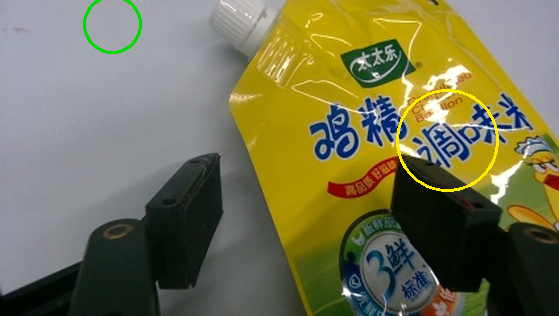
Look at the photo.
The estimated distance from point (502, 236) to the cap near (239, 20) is eleven centimetres.
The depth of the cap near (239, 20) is eleven centimetres.
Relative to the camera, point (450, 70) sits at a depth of thirteen centimetres.
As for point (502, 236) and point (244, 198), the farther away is point (244, 198).
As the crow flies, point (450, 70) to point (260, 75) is nine centimetres.
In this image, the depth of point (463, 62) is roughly thirteen centimetres.
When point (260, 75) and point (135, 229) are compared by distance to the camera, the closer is point (135, 229).
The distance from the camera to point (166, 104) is eleven centimetres.
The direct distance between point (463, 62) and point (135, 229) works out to fifteen centimetres.
